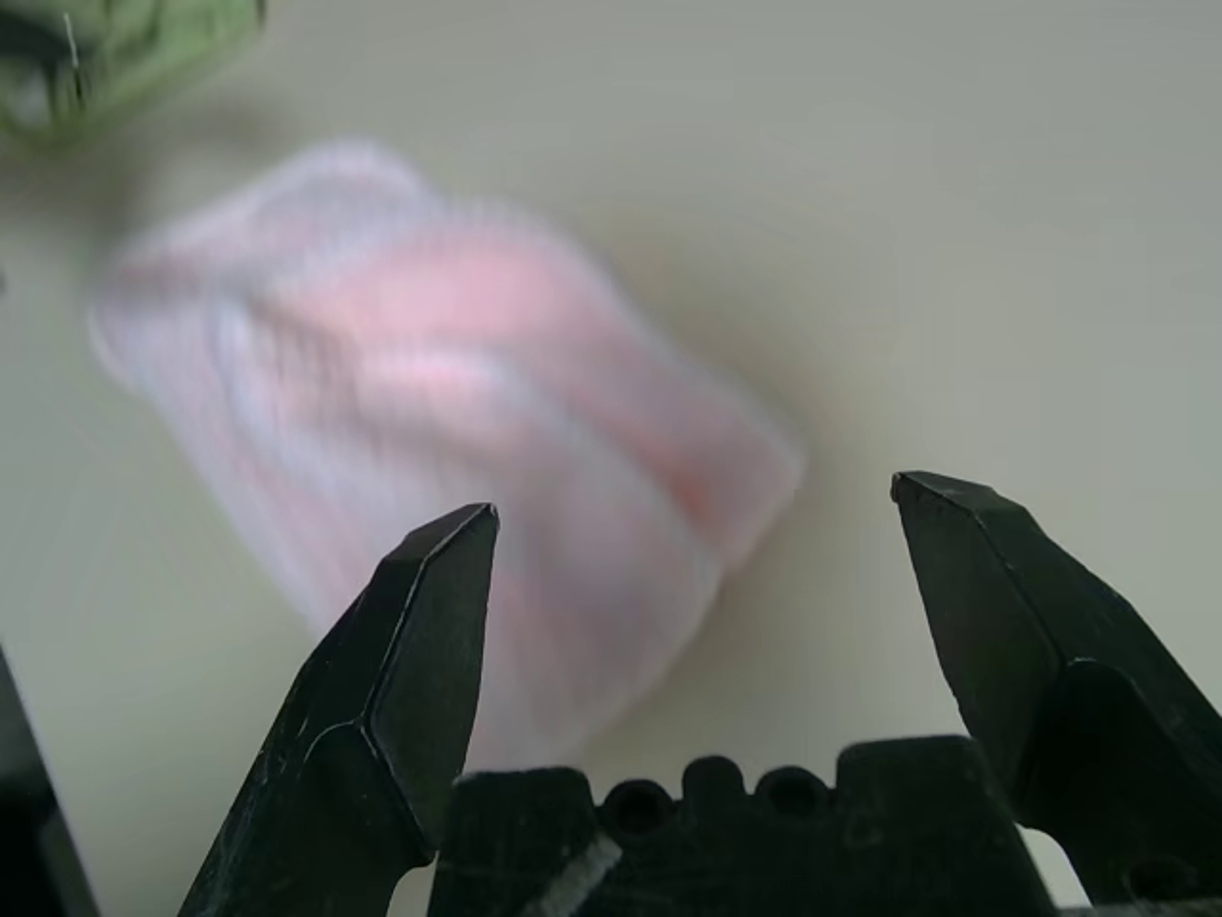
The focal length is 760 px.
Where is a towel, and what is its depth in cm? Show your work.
Pixel: (459, 363)
Opposite edges: (280, 587), (581, 248)
Apparent size = sqrt((581 - 280)**2 + (587 - 248)**2) = 453 px
Physical size ~ 16.2 cm
Depth = focal length * physical size / apparent size = 760 * 16.2 / 453 = 27.2 cm
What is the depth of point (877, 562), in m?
0.23
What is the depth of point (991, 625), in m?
0.09
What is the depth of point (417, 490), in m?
0.25
